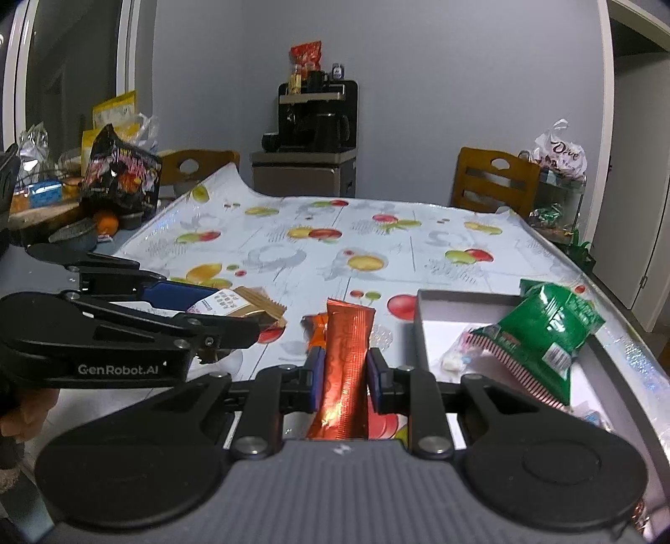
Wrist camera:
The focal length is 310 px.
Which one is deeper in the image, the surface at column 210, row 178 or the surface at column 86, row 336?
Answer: Farther: the surface at column 210, row 178
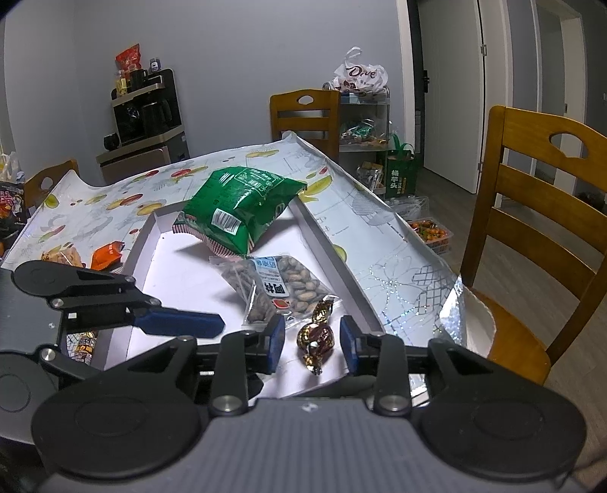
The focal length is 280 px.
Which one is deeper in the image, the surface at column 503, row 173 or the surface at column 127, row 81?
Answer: Farther: the surface at column 127, row 81
